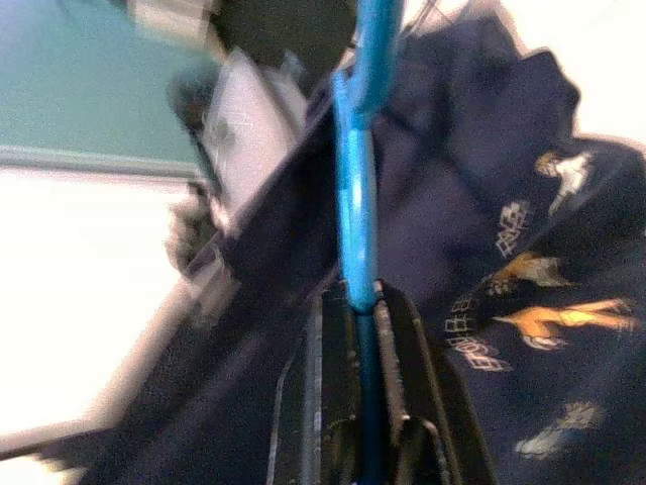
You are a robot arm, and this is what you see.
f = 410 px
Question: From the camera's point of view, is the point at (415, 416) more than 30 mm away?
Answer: Yes

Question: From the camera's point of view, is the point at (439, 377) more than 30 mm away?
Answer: Yes

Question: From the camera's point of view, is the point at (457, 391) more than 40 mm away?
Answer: Yes

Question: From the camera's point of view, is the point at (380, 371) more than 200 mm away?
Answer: No

